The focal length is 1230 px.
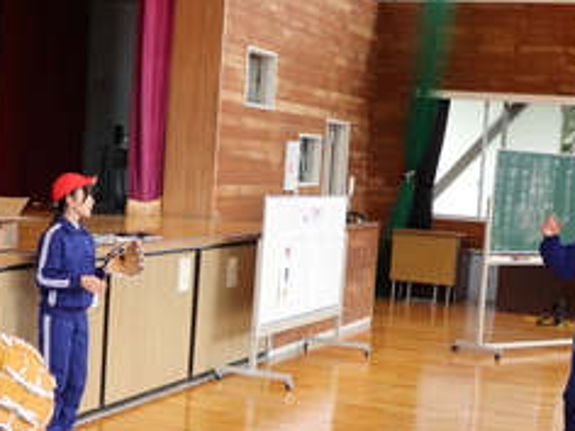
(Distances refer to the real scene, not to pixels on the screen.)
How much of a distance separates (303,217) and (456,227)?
643cm

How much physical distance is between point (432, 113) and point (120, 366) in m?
8.42

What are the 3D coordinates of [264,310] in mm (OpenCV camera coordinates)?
(-161, 651, 8448)

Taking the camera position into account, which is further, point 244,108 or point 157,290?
point 244,108

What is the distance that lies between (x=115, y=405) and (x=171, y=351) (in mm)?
734

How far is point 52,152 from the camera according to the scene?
1332 centimetres

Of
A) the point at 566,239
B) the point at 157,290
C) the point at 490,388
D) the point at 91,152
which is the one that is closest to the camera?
the point at 157,290

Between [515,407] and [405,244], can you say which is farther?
[405,244]

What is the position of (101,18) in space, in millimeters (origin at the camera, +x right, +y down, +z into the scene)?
(-2183, -2315, 14336)

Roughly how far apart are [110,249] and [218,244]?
5.77 feet

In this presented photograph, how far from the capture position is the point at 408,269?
14538mm

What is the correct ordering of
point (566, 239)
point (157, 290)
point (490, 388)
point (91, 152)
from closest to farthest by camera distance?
point (157, 290) → point (490, 388) → point (566, 239) → point (91, 152)

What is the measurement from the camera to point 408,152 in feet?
48.9

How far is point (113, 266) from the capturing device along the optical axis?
21.2 ft

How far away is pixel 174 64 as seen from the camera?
9941mm

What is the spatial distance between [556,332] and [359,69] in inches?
150

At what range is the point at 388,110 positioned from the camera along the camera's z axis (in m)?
15.2

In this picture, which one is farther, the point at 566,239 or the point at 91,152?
the point at 91,152

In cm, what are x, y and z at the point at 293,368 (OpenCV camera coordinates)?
(4, 114, 920)

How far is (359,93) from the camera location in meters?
14.5

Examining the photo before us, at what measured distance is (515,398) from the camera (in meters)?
8.75

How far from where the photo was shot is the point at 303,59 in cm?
1218

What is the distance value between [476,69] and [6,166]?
575cm
